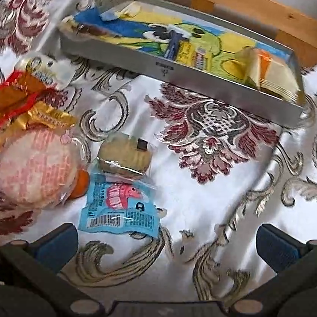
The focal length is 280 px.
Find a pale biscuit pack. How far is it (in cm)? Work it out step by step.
Position in the image: (125, 157)
Endpoints: (99, 148), (149, 164)
Span in the image = √((149 - 99)² + (164 - 148)²) = 52 px
Physical span ≈ 5.1 cm
Depth = focal length × physical span / span in the image = 280 × 5.1 / 52 = 27.5 cm
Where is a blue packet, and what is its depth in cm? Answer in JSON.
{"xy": [119, 206], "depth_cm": 23.2}
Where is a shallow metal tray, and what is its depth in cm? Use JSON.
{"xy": [225, 85], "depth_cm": 32.8}
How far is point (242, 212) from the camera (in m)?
0.240
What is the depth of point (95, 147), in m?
0.287
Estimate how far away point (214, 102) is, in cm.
34.7
